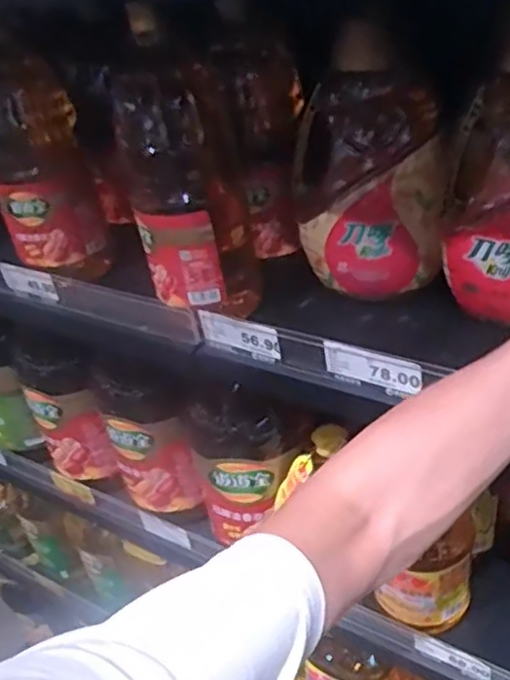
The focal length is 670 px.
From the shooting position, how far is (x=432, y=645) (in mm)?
712

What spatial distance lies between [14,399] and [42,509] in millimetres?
334

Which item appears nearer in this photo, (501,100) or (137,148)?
(501,100)

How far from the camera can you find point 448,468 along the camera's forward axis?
38.3 cm

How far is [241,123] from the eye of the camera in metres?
0.69

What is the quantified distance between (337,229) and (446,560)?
363mm

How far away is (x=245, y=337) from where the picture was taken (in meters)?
0.63

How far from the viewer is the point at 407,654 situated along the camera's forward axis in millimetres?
718

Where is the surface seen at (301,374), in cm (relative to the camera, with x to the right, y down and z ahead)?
(4.2, 3.2, 60.9)

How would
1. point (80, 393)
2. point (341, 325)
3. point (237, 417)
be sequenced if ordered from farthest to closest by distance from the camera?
point (80, 393)
point (237, 417)
point (341, 325)

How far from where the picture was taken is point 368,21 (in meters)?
0.58

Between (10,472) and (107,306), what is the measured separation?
0.52 meters

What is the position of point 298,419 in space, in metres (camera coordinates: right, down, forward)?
(0.049, 0.090, 0.748)

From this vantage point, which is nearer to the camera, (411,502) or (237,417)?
(411,502)

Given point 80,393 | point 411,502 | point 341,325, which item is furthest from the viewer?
point 80,393

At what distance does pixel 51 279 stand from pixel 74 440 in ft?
0.98

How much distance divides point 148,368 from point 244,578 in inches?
20.58

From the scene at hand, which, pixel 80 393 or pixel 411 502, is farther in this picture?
pixel 80 393

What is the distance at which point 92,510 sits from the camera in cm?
101.9

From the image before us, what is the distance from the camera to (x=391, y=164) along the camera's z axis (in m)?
0.61

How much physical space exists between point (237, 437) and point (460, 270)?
313 mm

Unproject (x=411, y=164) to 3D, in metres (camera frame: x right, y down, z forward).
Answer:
(0.139, -0.154, 0.606)

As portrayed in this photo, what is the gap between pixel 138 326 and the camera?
2.354 feet
